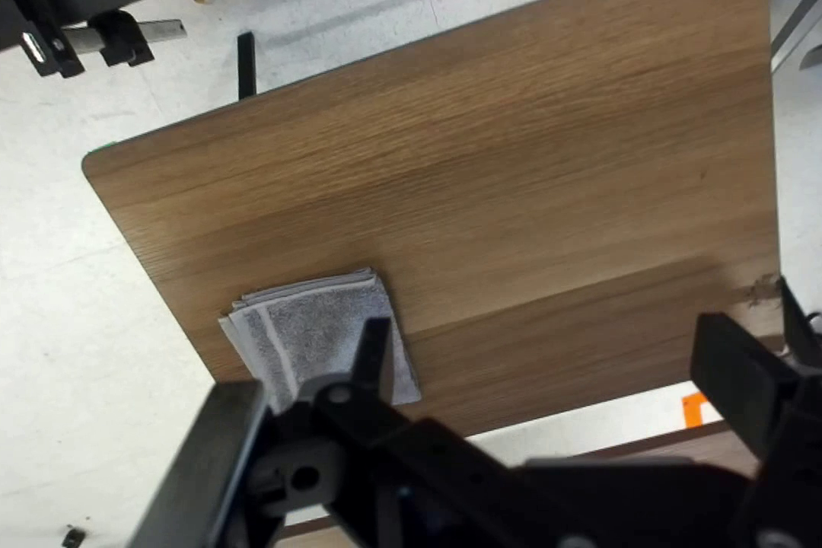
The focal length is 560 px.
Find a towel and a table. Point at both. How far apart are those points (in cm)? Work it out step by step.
Towel: at (323, 327), depth ≈ 58.4 cm
Table: at (512, 191), depth ≈ 53.2 cm
Offset across the image ≈ 23.5 cm
Depth offset = 58.4 - 53.2 = 5.2 cm
Straight-line distance = sqrt(offset across the image^2 + depth offset^2) = sqrt(23.5^2 + 5.2^2) = 24.1 cm
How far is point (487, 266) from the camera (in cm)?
56.8
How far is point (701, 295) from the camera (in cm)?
58.8
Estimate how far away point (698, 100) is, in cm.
49.6
